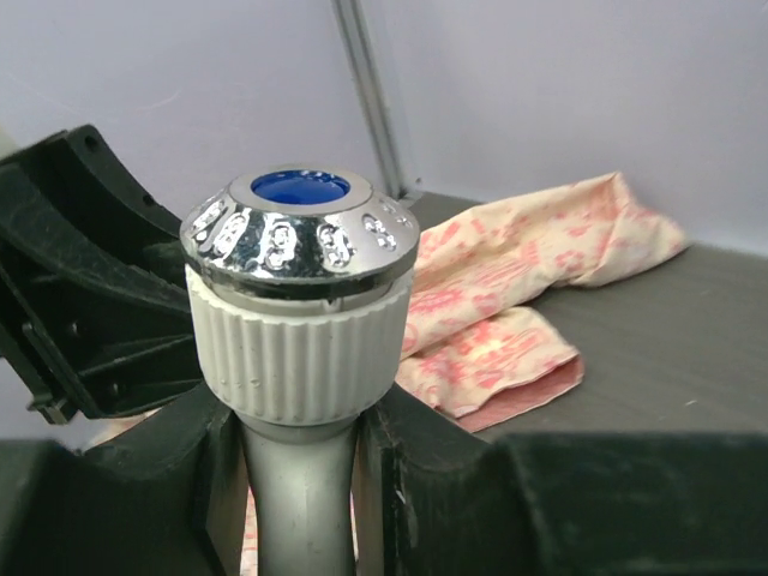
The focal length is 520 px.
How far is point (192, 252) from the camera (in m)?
0.080
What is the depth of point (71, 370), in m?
0.189
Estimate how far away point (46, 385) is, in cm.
19.5
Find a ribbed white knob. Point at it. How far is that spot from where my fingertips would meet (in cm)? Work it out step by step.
Where the fingertips would meet: pixel (298, 357), depth ≈ 14.9 cm
Ribbed white knob: pixel (299, 371), depth ≈ 8.0 cm
Forward = object depth − fingertip depth = 8.0 − 14.9 = -6.9 cm
Right of the fingertips ≈ 0.1 cm
Down from the fingertips ≈ -0.6 cm
Distance = √(forward² + right² + down²) = √((-6.9)² + 0.1² + (-0.6)²) = 6.9 cm
